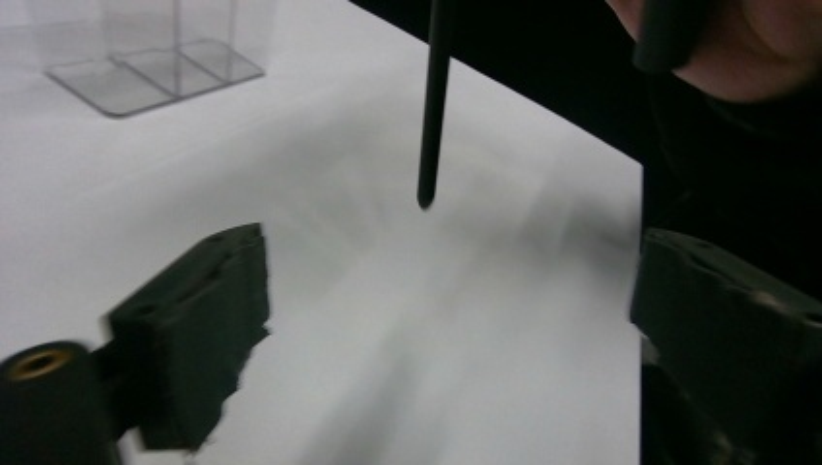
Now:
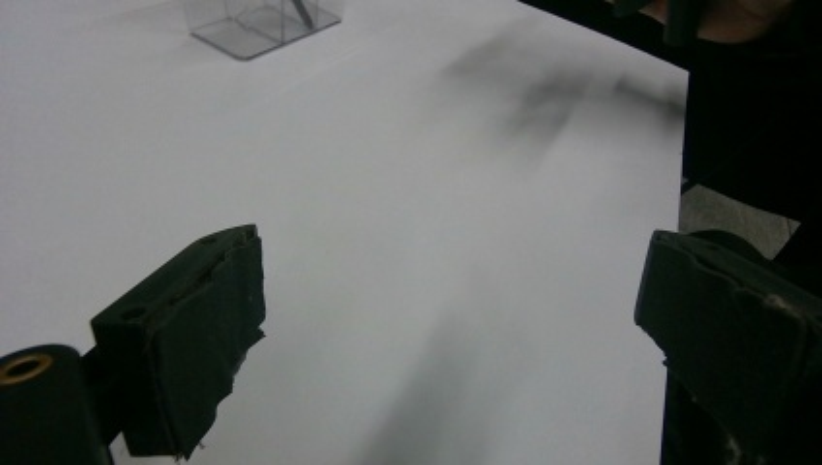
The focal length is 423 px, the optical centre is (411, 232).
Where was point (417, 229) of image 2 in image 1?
[310, 396]
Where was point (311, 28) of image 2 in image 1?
[222, 80]
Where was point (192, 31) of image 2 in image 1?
[48, 70]
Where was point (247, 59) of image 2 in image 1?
[120, 116]
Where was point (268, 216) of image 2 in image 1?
hidden
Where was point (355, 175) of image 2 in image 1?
hidden
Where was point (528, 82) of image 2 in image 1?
[477, 168]
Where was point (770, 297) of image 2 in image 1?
on the gripper
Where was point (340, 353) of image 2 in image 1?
out of view
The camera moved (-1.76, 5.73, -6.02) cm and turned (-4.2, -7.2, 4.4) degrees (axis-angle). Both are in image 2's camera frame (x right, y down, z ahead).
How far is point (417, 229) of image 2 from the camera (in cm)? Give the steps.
Same point in image 1: (310, 396)
Lens distortion: small
Corrected for the turn = (310, 396) rotated by (4.2, 7.2, -4.4) degrees = (378, 363)
Disparity in y = 363 - 229 = 134 px
Pixels from centre = 363 - 232 = 131 px
Depth = (focal length * move down - pixels from centre * move ahead) / disparity = (423 * 5.73 - 131 * (-6.02)) / 134 = (2423.79 - (-788.62)) / 134 = 3212.41 / 134 = 24.0 cm
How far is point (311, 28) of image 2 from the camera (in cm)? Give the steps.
Same point in image 1: (222, 80)
Lens distortion: small
Corrected for the turn = (222, 80) rotated by (4.2, 7.2, -4.4) degrees = (267, 65)
Disparity in x = 267 - 311 = -44 px
Pixels from centre = 267 - 411 = -144 px
Depth = (focal length * move right - pixels from centre * move ahead) / disparity = (423 * (-1.76) - (-144) * (-6.02)) / (-44) = (-744.48 - 866.88) / (-44) = -1611.36 / (-44) = 36.6 cm
